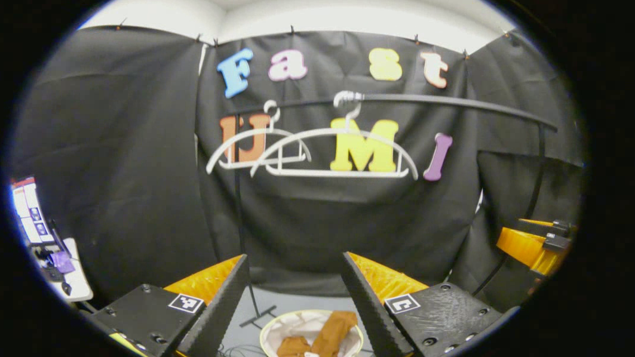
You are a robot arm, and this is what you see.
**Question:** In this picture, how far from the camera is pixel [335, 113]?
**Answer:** about 32.5 in

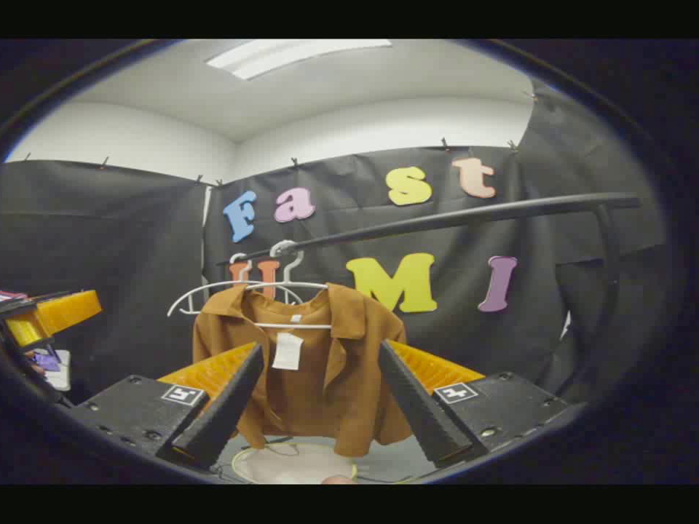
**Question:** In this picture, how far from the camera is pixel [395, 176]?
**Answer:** about 49.2 in

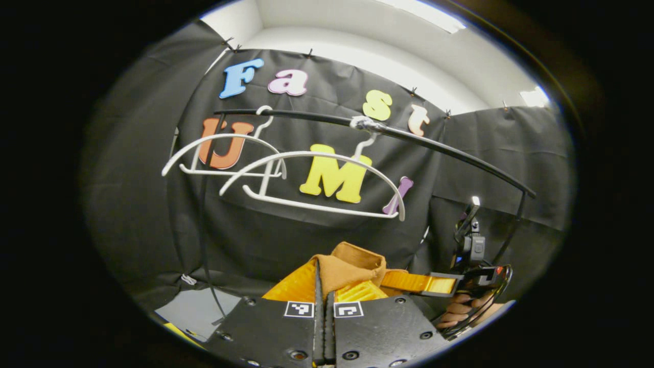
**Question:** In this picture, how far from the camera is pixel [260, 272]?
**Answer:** about 31.7 in

